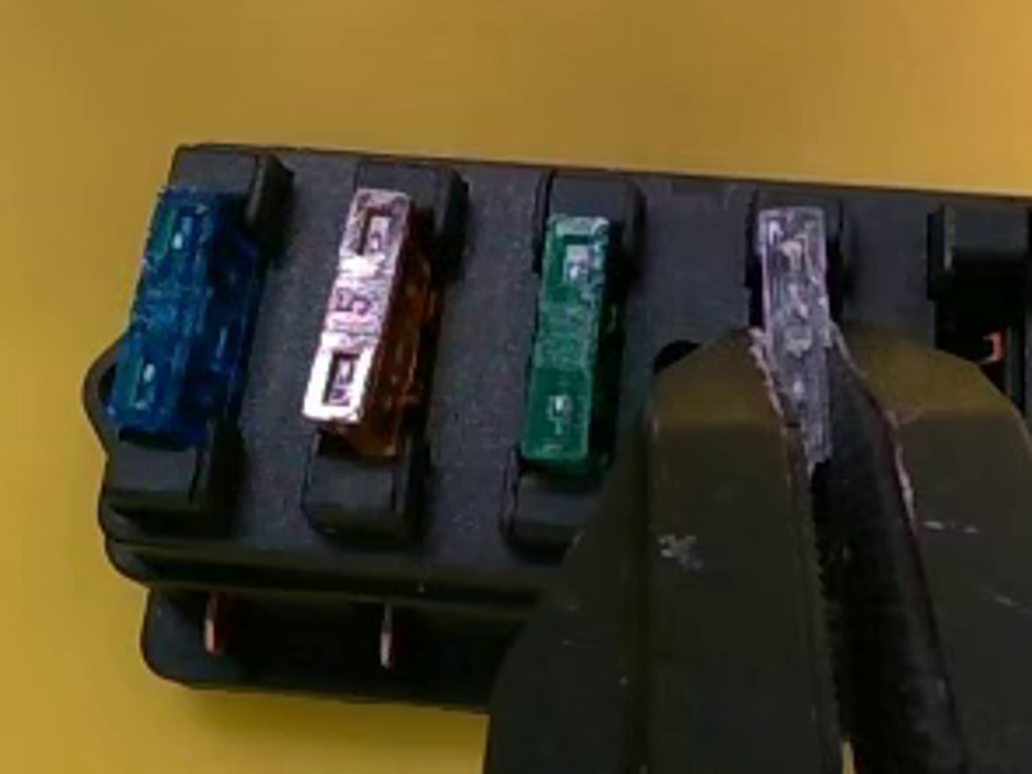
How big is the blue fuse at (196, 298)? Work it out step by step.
Physical span ≈ 2.2 cm
Edges: (163, 440), (221, 194)
Span in the image = √((221 − 163)² + (440 − 194)²) = 253 px
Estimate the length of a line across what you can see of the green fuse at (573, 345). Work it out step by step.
Physical span ≈ 2.2 cm
Edges: (561, 472), (586, 218)
Span in the image = √((586 − 561)² + (472 − 218)²) = 255 px
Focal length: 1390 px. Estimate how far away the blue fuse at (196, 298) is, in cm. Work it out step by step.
Distance from the camera = focal length × physical span / span in the image = 1390 × 2.2 / 253 = 12.1 cm
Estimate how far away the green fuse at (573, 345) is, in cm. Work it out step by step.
Distance from the camera = focal length × physical span / span in the image = 1390 × 2.2 / 255 = 12.0 cm
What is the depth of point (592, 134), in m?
0.149
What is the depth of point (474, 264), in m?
0.122
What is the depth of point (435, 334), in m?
0.120
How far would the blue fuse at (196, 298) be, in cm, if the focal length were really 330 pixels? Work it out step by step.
Distance from the camera = focal length × physical span / span in the image = 330 × 2.2 / 253 = 2.9 cm
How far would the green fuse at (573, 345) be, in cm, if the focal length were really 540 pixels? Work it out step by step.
Distance from the camera = focal length × physical span / span in the image = 540 × 2.2 / 255 = 4.7 cm
